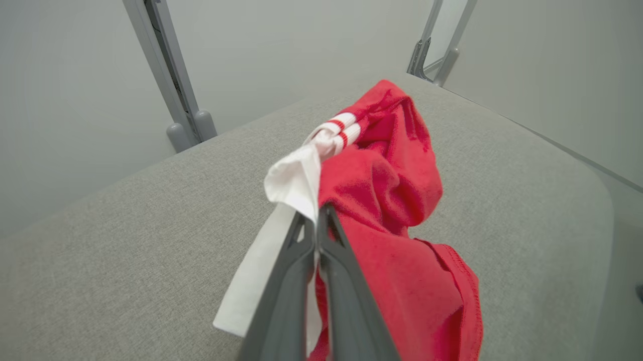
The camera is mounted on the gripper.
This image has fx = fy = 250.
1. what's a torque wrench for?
It tightens a bolt or nut to a set torque.
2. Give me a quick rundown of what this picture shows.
A dark gripper is at a bunched-up red and white piece of fabric above a speckled grey surface, with pale panels and grey metal posts behind.
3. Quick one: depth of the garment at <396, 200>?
13.1 cm
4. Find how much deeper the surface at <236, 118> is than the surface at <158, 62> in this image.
21.3 cm
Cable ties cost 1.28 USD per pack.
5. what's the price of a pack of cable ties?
A pack costs 1.28 USD.
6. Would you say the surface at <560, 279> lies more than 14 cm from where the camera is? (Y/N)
Y
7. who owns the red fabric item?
Can't tell from the photo.
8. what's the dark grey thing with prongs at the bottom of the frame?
It looks like the gripper's fingers.
